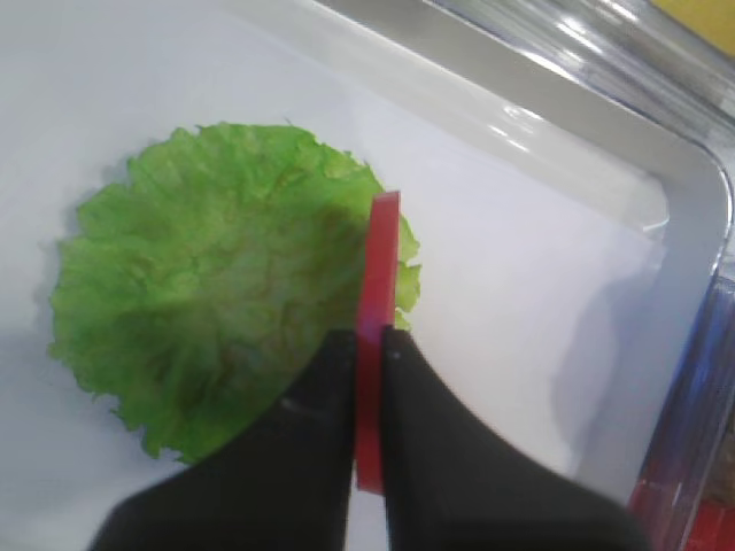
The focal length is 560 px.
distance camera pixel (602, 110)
Estimated at 222 mm.

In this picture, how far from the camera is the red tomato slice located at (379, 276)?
About 125 mm.

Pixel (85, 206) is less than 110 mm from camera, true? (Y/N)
N

